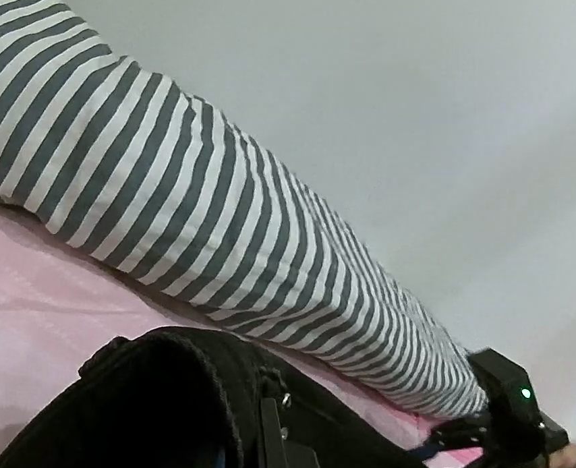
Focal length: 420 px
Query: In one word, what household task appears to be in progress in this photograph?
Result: Bedmaking
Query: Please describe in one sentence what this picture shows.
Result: A long grey-and-white striped bolster lies on a pink surface in front of a plain pale wall, with a dark fabric-like object in the foreground and a black mechanical device at the lower right.
Query: How much farther away does pixel (249, 18) sit than pixel (265, 185)? No need to be exact.
Result: ~48 mm
Query: Work out whether the white wall at (371, 13) or the long grey-and-white striped bolster at (135, 181) is the more distant one.
Result: the white wall
